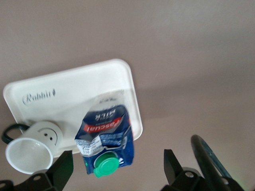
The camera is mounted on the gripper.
If you measured straight from the green-capped milk seen at (105, 136) to the cup seen at (32, 151) with a ruler, what would you get?
256 millimeters
If you measured straight from the spot at (146, 155) to the spot at (119, 179) with a ruler, what would you get?
121 millimeters
If you measured straight from the spot at (236, 128) to the spot at (237, 164) with a ruler, what would you get?
135 millimeters
If you measured straight from the spot at (106, 152) to the spot at (171, 146) with a ruler, what would you get?
306 millimeters
what's the gap in depth from the spot at (106, 152) to the cup seen at (32, 151)
158 millimeters
